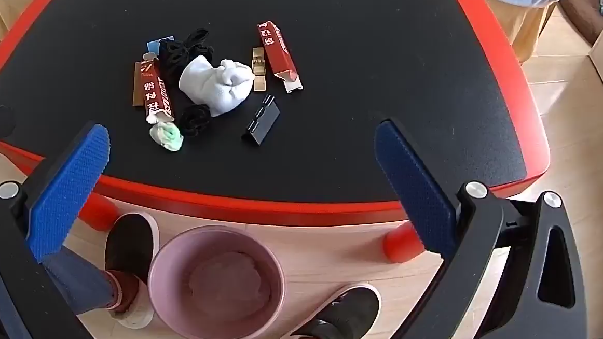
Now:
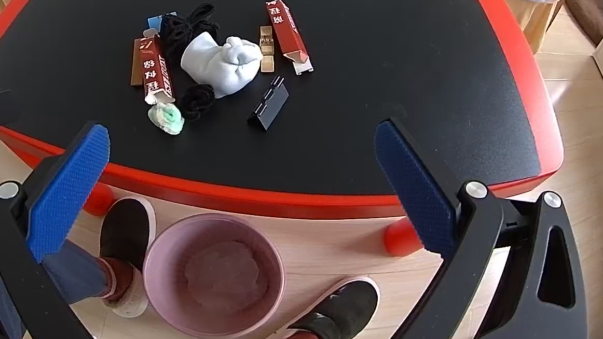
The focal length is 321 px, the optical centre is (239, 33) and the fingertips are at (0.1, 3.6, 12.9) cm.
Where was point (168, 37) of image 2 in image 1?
[167, 60]
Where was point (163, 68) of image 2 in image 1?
[163, 89]
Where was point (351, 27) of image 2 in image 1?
[339, 45]
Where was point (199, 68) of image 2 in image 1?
[195, 89]
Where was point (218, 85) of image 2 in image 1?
[214, 105]
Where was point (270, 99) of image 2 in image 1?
[261, 116]
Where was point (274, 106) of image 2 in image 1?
[266, 122]
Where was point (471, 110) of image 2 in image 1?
[456, 117]
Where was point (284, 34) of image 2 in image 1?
[275, 55]
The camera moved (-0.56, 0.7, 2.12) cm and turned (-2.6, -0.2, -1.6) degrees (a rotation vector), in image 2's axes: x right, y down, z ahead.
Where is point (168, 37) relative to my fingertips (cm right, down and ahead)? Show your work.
Match in image 1: (167, 60)
Lens distortion: small
Corrected for the turn = (167, 60) rotated by (2.6, 0.2, 1.6) degrees = (168, 43)
Parallax in y = 43 - 37 = 6 px, too small to triangulate
Depth: about 29.7 cm
Right of the camera = (x - centre x) * depth / focal length = (168 - 239) * 29.7 / 321 = -6.6 cm
Down from the camera = (y - centre y) * depth / focal length = (37 - 33) * 29.7 / 321 = 0.4 cm
Offset = (right, down, depth) - fingertips = (-6.6, 0.4, 29.7) - (0.1, 3.6, 12.9) = (-6.7, -3.2, 16.8) cm
Between the fingers? no
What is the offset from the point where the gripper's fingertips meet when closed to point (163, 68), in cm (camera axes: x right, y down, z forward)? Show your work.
Match in image 1: (163, 89)
Lens distortion: small
Corrected for the turn = (163, 89) rotated by (2.6, 0.2, 1.6) degrees = (163, 72)
Parallax in y = 72 - 68 = 4 px, too small to triangulate
Depth: about 28.6 cm
Right of the camera: about -6.9 cm
Down from the camera: about 3.2 cm
Offset = (right, down, depth) - fingertips = (-6.9, 3.2, 28.6) - (0.1, 3.6, 12.9) = (-7.0, -0.4, 15.7) cm
Between the fingers? no
